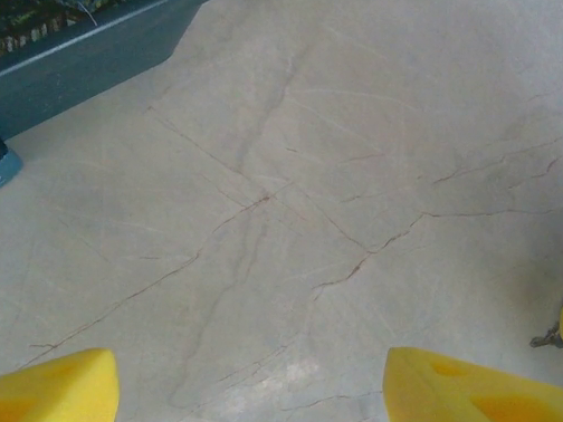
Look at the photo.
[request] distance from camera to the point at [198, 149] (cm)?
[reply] 16.8 centimeters
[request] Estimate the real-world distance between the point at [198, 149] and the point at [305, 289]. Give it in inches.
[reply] 2.9 inches
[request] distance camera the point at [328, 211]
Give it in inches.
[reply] 7.6 inches
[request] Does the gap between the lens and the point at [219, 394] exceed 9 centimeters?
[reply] yes
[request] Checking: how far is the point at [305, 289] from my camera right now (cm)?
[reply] 18.9 centimeters
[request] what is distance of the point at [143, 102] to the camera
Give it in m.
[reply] 0.159 meters
